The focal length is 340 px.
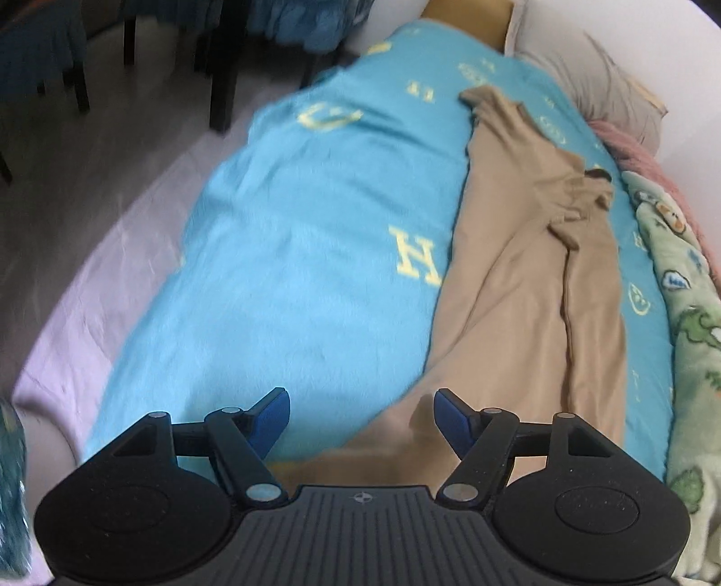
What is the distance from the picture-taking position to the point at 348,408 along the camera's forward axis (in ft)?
0.627

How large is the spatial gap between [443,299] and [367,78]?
1.057ft

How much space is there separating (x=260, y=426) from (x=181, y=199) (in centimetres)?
69.1

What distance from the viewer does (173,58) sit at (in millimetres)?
778

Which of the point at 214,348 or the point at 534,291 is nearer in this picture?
the point at 214,348

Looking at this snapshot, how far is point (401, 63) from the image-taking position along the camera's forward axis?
40.7cm

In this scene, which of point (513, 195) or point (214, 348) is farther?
point (513, 195)

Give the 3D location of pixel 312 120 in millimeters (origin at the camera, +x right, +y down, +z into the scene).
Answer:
(-50, -187, 280)

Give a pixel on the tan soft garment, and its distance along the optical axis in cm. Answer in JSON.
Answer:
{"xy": [532, 288], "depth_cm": 27.9}

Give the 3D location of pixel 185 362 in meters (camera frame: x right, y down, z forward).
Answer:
(-0.101, 0.026, 0.168)

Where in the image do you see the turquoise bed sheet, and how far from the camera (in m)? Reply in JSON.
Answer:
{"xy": [293, 252], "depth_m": 0.219}

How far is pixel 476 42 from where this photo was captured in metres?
0.632

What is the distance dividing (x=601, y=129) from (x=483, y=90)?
26.58 inches

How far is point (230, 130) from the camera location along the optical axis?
2.403 ft

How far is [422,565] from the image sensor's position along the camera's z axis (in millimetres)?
42

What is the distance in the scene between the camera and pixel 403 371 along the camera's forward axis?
0.213 metres

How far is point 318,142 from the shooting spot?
10.60 inches

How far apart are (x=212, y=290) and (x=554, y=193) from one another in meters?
0.390

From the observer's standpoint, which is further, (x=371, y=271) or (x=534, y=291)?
(x=534, y=291)
